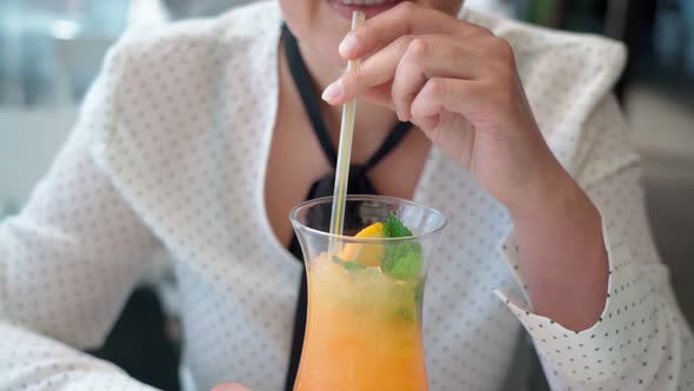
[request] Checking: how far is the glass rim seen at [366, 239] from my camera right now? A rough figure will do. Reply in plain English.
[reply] About 60 cm.
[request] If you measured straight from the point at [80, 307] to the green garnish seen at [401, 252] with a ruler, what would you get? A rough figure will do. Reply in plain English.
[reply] approx 32 cm
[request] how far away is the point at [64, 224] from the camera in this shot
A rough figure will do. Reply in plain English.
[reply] Roughly 84 cm from the viewpoint.
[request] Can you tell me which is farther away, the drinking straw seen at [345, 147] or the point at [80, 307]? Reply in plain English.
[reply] Looks like the point at [80, 307].
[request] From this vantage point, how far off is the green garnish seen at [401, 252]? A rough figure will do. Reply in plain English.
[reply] It's roughly 61 cm from the lens.
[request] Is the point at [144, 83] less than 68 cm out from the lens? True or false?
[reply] false
